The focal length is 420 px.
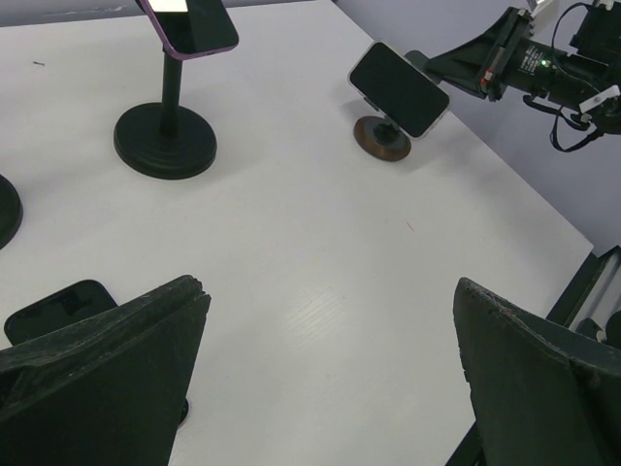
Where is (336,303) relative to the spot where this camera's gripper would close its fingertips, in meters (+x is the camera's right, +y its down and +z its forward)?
(0.022, 0.058, 0.308)

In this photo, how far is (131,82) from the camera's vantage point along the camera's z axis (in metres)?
0.548

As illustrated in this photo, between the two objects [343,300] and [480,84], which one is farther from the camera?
[480,84]

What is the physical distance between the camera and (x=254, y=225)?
48.1 centimetres

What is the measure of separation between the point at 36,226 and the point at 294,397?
28.6cm

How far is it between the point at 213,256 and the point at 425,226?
0.289m

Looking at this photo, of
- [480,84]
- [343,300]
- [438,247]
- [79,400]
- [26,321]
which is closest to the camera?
[79,400]

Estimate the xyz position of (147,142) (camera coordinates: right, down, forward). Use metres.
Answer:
(-0.180, -0.101, 0.480)

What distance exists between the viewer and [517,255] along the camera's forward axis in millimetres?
598

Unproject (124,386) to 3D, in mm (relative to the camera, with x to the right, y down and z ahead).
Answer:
(-42, 35, 98)

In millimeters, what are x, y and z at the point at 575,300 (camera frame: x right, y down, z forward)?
(388, 99, 585)

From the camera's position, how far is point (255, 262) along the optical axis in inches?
17.90

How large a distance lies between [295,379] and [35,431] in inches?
13.48

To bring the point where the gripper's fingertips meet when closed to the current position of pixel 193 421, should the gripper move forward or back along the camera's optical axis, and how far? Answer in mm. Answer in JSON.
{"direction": "forward", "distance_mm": 201}

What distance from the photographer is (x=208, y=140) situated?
1.684 ft

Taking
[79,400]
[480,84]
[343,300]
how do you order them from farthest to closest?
[480,84] > [343,300] > [79,400]

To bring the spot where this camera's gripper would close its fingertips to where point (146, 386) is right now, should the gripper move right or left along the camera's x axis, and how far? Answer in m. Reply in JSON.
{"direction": "left", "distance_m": 0.047}

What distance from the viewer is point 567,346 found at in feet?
0.263

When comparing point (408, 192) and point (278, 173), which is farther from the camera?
point (408, 192)

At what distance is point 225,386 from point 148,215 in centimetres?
19.5

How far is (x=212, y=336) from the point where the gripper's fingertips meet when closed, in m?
0.276

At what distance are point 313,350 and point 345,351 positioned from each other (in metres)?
0.035

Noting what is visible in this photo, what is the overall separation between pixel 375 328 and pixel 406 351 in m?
0.042

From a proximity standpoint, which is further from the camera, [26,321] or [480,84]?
[480,84]

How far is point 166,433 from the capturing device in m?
0.120

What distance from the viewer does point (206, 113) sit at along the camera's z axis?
56.0cm

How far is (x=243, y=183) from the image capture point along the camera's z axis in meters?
0.512
